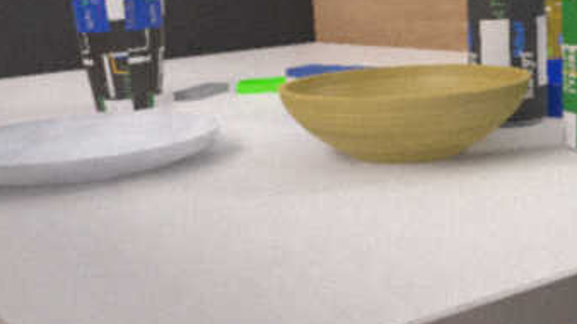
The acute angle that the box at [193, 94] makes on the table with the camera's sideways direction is 65°.
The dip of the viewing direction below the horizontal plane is 12°.
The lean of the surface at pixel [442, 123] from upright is 37°.
